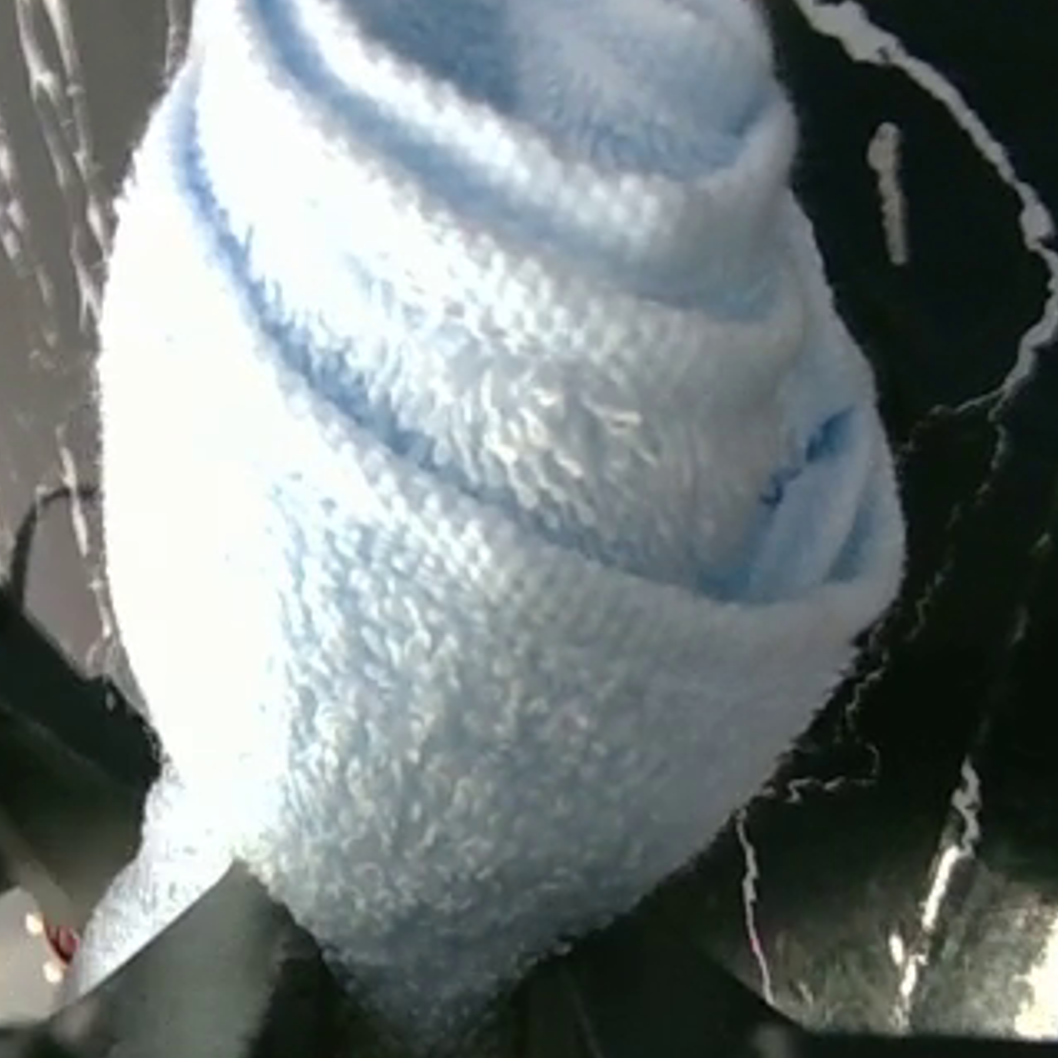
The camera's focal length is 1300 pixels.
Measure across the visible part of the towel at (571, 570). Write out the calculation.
Physical span ≈ 5.5 cm
Edges: (106, 553), (898, 582)
Apparent span = √((898 - 106)² + (582 - 553)²) = 793 px
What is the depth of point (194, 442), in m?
0.082
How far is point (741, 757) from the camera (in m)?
0.088
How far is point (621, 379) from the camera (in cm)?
7.3
